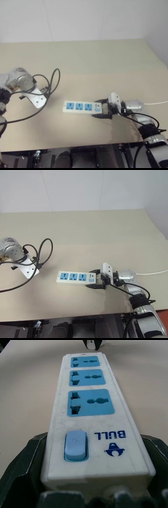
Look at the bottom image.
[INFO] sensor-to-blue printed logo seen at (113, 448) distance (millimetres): 69
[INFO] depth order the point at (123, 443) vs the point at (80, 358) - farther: point at (80, 358)
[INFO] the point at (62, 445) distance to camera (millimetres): 71
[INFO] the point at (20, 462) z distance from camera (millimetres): 60
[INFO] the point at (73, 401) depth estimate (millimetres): 98
